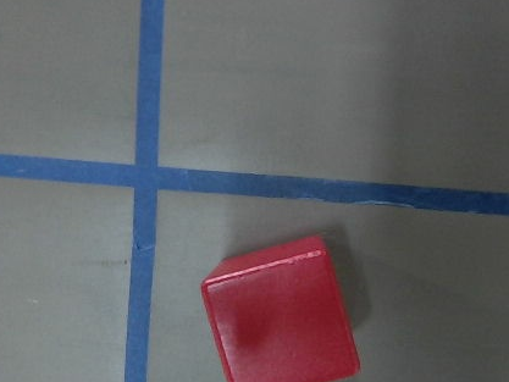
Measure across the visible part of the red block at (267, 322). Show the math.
True size ≈ 4.8 cm
Edges: (215, 337), (342, 302)
Size in the image = √((342 − 215)² + (337 − 302)²) = 132 px
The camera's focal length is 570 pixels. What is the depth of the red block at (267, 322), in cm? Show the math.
Depth = focal length × true size ÷ size in the image = 570 × 4.8 ÷ 132 = 20.7 cm
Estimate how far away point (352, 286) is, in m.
0.255
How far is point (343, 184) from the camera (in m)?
0.249
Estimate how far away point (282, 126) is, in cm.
24.6
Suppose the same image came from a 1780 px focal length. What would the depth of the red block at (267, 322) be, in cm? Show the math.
Depth = focal length × true size ÷ size in the image = 1780 × 4.8 ÷ 132 = 64.7 cm
